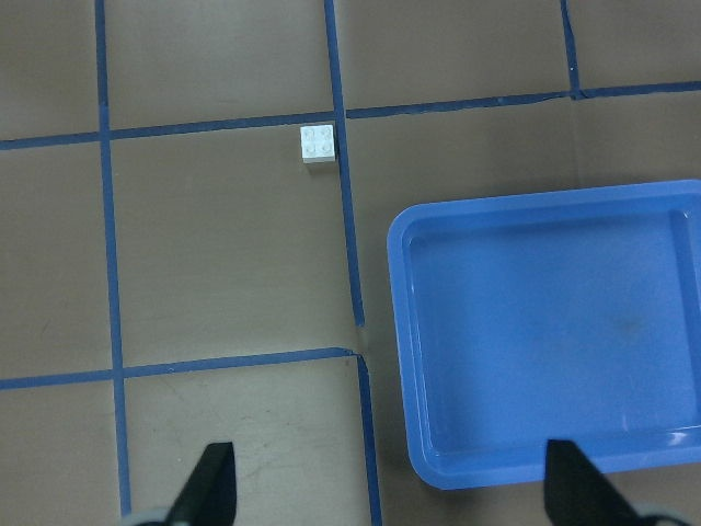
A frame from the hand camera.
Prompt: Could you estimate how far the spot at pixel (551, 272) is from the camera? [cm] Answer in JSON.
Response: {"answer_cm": 51.3}

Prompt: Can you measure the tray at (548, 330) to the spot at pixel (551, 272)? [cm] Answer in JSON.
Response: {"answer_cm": 5.9}

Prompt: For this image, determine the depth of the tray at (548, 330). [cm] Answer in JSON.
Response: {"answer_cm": 50.8}

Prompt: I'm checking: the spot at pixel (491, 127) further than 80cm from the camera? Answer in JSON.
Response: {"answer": false}

